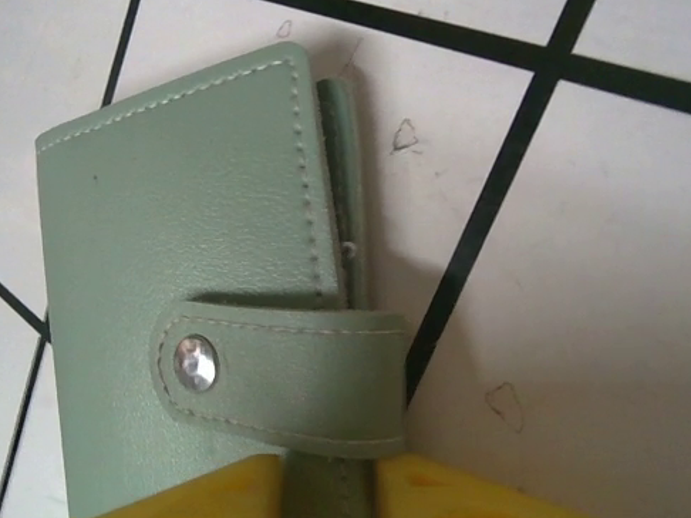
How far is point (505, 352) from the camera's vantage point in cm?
8.8

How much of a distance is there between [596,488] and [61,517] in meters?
0.138

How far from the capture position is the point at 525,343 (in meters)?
0.086

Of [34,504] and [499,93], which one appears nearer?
[499,93]

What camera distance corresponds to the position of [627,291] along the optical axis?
0.261 ft

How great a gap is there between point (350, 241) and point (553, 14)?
0.045 metres

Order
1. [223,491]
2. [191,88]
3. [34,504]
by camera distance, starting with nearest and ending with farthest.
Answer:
[223,491]
[191,88]
[34,504]

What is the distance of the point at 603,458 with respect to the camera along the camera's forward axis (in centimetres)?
8.1

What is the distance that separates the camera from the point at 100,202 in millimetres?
111

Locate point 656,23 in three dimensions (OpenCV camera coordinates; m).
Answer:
(0.042, -0.032, 0.079)

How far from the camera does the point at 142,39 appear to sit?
13.2 cm

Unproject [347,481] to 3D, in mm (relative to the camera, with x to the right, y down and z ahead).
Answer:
(0, 33, 83)

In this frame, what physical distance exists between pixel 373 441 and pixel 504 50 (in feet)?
0.205

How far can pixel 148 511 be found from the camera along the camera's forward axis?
6.9cm

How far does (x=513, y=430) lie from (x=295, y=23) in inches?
3.29

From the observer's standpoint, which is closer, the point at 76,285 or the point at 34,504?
the point at 76,285

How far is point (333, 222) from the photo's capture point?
0.288 feet

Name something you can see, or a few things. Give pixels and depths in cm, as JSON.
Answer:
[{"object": "shiny stud", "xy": [194, 362], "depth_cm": 9.1}]
